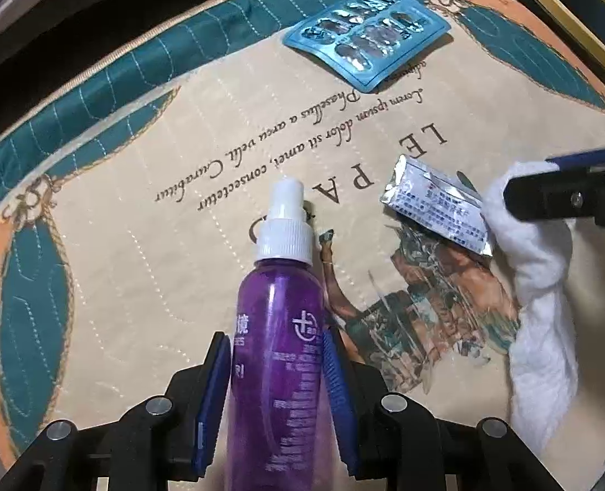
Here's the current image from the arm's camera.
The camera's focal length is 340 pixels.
1. Does the surface at (173, 189) lie beyond 20 centimetres of the camera?
No
2. The surface at (395, 373) is how far from the camera? No need to be exact. Spell it out.
Thirteen centimetres
3. Could you estimate how far the surface at (297, 276) is from the camera? No need to be exact. Spell it out.
Twelve centimetres
4. Does the surface at (242, 153) lie beyond 26 centimetres of the camera?
No
5. Compare the depth of the surface at (445, 152) and the surface at (296, 449). Which is farther?
The surface at (445, 152)
